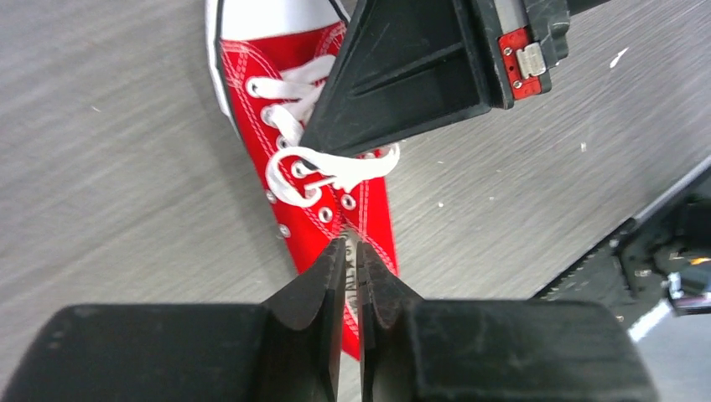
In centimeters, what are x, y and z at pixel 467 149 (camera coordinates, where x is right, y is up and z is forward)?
(8.9, 4.2, 28.9)

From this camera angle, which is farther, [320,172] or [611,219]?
[611,219]

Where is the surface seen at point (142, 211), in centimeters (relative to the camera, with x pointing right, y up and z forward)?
(-12.7, -0.6, 21.5)

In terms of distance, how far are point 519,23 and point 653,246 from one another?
0.381 metres

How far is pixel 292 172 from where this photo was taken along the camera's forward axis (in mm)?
194

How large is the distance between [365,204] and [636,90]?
1.057 feet

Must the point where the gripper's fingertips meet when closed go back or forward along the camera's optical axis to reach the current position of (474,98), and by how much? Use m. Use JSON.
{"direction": "back", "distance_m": 0.026}

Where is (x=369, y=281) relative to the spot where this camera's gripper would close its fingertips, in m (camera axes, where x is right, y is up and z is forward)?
(0.007, -0.003, -0.052)

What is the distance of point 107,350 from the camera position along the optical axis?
32mm

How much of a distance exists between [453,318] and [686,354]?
57.8 centimetres

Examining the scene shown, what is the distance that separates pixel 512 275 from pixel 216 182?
25.9 cm

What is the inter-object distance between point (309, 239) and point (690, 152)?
43.6 cm

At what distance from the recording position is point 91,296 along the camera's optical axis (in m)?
0.211

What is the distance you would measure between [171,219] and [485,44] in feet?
0.646

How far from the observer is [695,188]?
1.268 ft

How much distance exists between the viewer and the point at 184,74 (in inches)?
8.39

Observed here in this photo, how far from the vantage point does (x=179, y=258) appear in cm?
22.5

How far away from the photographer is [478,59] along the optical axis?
0.117 metres

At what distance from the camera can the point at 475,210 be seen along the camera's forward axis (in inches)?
11.76

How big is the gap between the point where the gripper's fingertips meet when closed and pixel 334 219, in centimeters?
6.1

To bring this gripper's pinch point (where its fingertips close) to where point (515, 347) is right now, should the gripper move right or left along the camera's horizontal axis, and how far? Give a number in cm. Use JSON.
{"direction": "right", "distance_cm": 1.7}

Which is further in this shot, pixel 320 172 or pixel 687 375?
pixel 687 375

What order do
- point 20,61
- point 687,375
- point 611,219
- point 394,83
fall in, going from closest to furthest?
point 394,83, point 20,61, point 611,219, point 687,375

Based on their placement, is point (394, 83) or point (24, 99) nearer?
point (394, 83)

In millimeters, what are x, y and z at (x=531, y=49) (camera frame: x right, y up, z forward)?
(52, 45, 106)

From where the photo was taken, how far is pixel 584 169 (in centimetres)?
33.7

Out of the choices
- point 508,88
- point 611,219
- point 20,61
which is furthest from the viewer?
point 611,219
